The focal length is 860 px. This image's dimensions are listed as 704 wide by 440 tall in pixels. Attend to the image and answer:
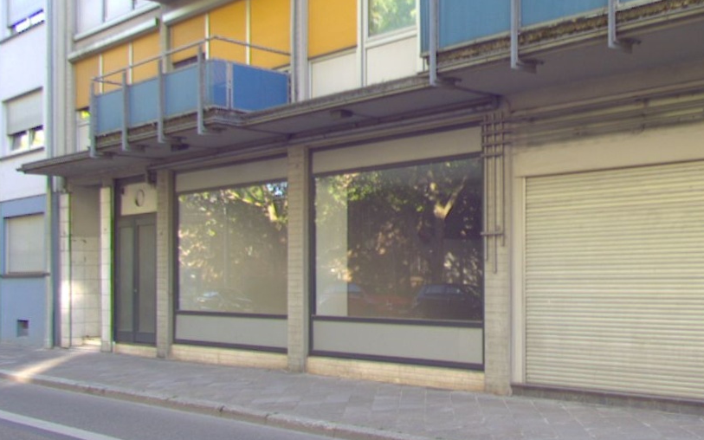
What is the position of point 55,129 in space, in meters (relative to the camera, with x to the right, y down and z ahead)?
(-6.35, -1.87, 20.00)

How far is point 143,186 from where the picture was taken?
57.1 ft

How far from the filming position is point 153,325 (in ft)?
55.2

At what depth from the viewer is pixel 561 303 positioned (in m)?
9.71

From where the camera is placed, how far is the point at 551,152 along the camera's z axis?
995cm

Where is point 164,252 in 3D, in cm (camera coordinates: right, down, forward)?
(-335, 60, 1638)

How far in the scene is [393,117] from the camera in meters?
11.9

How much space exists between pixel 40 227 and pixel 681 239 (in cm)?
1604

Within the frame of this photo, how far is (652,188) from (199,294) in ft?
32.6

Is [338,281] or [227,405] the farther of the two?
[338,281]

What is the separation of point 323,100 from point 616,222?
4297 mm

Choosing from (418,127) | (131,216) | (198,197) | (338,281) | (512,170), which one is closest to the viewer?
(512,170)

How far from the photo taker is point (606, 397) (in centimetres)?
916

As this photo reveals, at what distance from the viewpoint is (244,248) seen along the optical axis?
17.4 m

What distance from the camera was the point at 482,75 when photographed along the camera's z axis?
9331mm

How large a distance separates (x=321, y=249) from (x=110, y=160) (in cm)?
446

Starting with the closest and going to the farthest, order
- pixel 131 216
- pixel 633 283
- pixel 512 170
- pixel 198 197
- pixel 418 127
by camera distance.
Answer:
1. pixel 633 283
2. pixel 512 170
3. pixel 418 127
4. pixel 198 197
5. pixel 131 216

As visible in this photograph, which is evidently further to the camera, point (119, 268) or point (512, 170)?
point (119, 268)

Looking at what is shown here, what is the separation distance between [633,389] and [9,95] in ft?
58.2

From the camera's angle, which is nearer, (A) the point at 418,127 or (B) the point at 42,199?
(A) the point at 418,127

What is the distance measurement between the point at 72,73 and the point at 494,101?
12218 mm

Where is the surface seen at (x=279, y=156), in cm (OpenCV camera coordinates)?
(-110, -97, 1397)

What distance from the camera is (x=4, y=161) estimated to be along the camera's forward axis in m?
22.0
